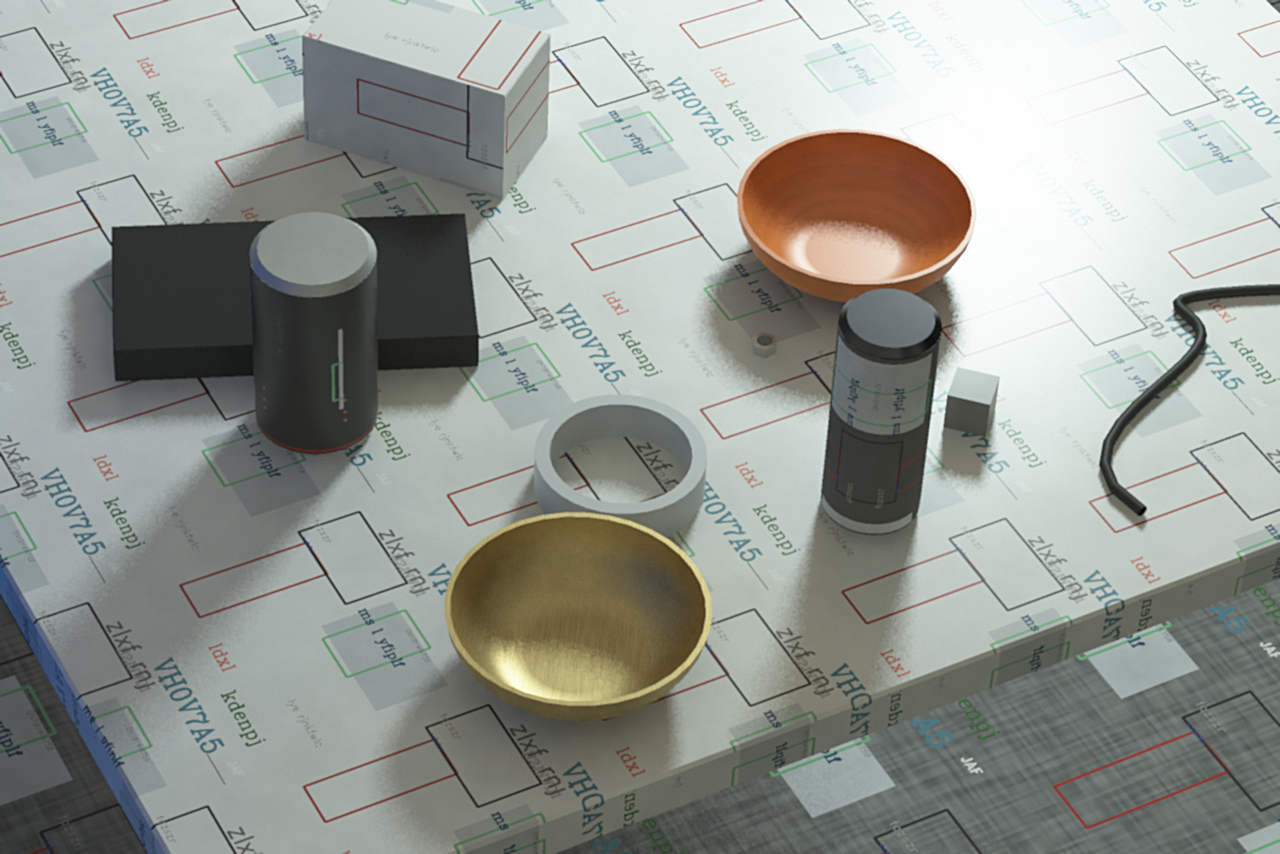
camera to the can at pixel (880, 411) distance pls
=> 1.99 m.
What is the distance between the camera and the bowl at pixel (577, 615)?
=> 2.00 m.
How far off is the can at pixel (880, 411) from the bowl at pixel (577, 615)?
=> 0.19 m.
